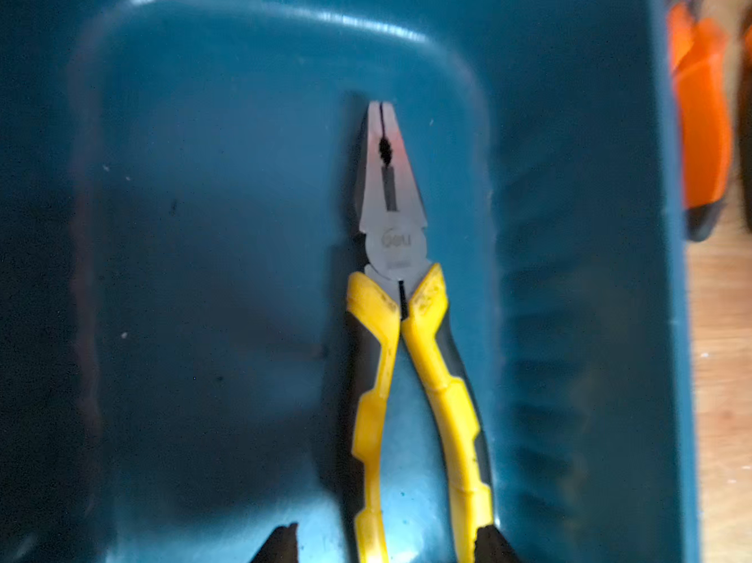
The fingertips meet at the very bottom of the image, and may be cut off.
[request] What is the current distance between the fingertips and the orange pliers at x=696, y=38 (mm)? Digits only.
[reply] 231
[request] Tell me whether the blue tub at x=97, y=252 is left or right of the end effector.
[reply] left
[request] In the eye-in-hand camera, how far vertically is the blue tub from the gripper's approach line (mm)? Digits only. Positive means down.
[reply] -57
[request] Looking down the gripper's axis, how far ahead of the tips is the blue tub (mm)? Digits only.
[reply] 46
